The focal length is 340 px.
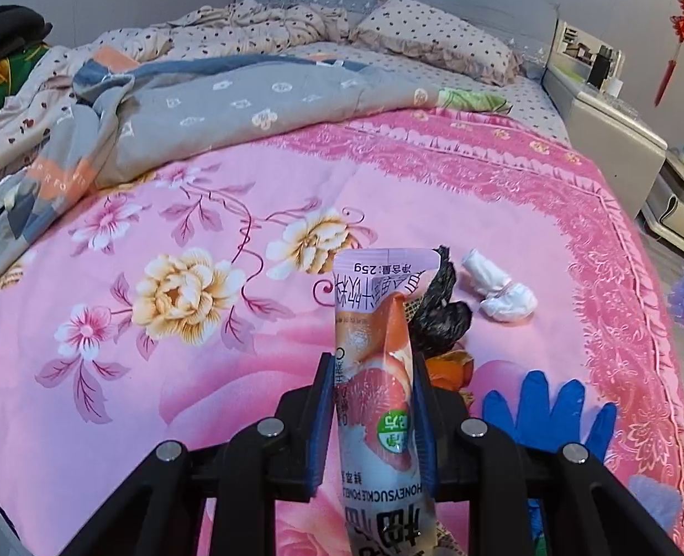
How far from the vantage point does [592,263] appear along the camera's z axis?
0.351m

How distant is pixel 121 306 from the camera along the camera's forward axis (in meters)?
0.262

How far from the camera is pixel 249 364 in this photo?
245 mm

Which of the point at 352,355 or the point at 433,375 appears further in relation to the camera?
the point at 433,375

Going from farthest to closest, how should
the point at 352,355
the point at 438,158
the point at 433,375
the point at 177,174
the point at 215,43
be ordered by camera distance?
the point at 215,43
the point at 438,158
the point at 177,174
the point at 433,375
the point at 352,355

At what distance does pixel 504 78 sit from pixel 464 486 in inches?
61.75

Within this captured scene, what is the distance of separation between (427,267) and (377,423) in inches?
2.29

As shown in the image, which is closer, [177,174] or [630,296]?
[630,296]

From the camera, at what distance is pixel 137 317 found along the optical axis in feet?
0.849

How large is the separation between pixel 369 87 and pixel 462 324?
0.561 m

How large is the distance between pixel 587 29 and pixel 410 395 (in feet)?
7.972

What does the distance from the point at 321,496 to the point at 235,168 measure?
411 mm

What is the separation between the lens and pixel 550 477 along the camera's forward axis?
0.188ft

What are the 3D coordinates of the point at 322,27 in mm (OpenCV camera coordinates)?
(-121, -1190, 1302)

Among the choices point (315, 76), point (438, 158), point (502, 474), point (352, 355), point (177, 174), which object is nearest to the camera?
point (502, 474)

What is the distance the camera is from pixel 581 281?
0.331 metres

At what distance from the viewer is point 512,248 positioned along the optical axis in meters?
0.367

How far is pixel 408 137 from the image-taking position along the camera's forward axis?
1.844ft

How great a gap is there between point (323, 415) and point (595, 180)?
701 millimetres

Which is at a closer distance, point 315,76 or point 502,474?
point 502,474

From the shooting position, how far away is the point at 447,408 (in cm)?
8.5

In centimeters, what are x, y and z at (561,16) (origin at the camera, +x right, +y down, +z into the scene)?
(128.2, -161.1, 126.9)

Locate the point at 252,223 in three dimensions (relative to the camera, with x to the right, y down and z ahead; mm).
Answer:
(-101, -61, 367)
